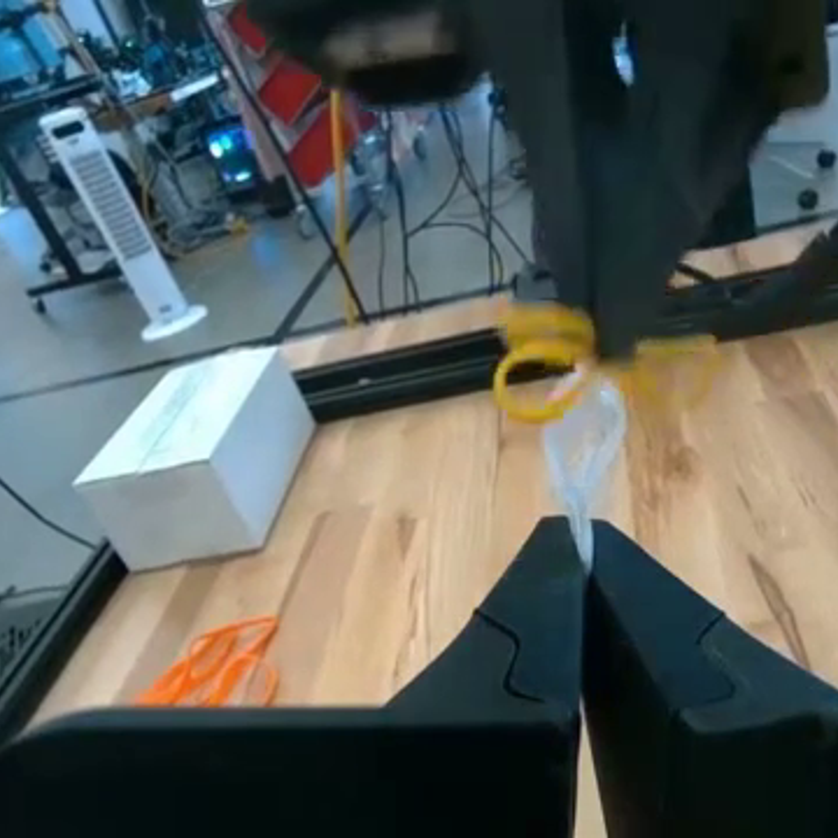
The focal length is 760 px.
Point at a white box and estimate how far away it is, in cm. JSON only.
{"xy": [185, 485], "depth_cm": 48.0}
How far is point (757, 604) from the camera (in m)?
0.368
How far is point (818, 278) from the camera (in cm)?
55.4
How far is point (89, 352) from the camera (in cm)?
324.0
